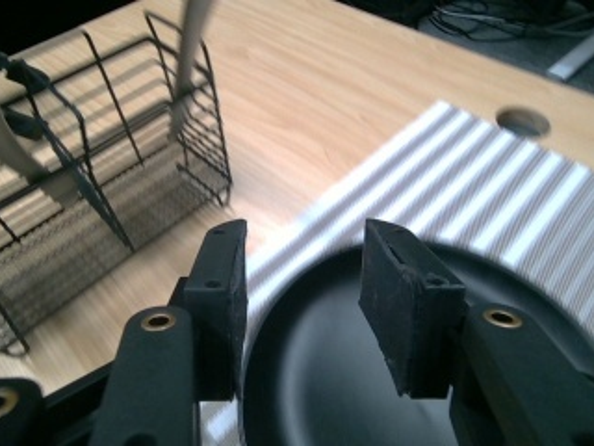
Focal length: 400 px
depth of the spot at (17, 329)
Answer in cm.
around 28.0 cm
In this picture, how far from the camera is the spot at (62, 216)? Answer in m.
around 0.345 m
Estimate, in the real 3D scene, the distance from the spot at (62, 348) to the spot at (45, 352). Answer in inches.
around 0.5 in
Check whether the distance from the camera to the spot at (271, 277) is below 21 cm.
no
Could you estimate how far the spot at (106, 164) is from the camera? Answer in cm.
around 38.9 cm
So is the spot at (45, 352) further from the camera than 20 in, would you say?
no
